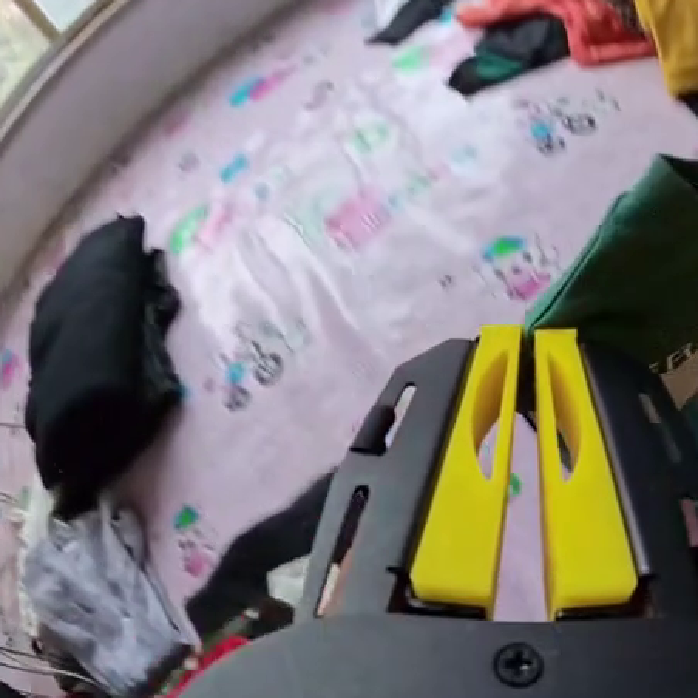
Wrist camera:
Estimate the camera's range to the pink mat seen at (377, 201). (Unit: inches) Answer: 31.3 in
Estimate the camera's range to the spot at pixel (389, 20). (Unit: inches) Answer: 41.1 in
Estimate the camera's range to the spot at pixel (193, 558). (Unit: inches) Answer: 27.8 in
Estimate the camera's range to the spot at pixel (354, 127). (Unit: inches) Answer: 36.6 in
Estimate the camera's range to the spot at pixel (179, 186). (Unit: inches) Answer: 46.7 in
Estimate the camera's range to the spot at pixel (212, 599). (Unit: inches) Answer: 24.6 in
